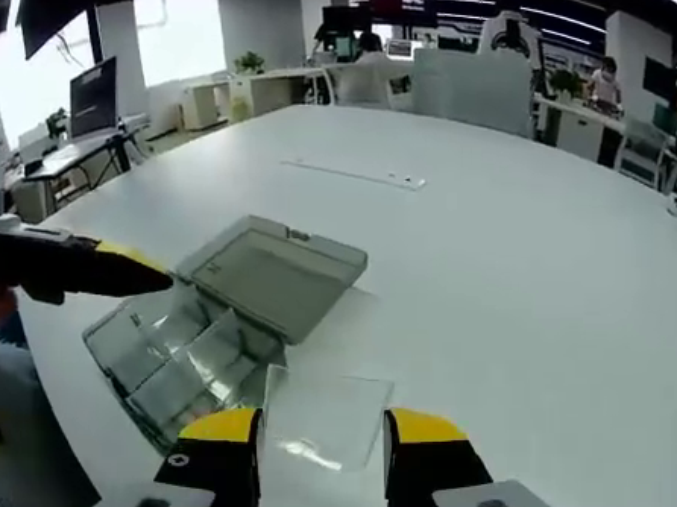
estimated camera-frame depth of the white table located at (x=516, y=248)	15.1 inches
